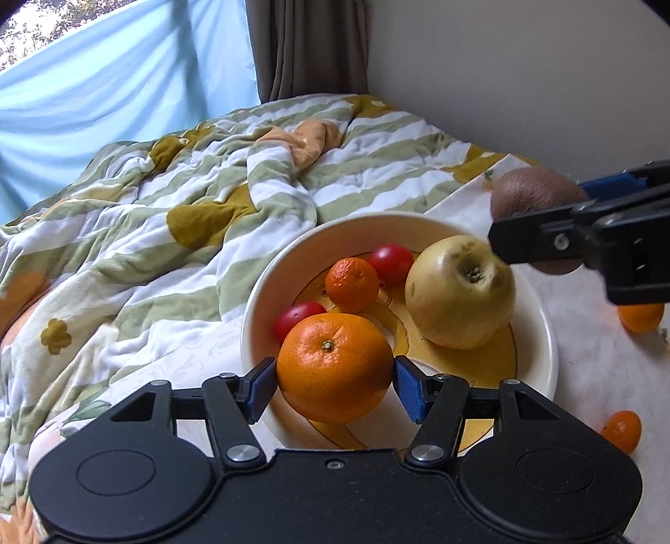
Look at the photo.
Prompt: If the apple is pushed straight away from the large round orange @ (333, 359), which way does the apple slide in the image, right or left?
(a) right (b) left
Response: a

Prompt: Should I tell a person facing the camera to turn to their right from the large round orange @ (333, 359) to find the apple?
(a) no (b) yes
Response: a

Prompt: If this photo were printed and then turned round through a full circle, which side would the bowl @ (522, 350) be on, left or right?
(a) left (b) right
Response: b

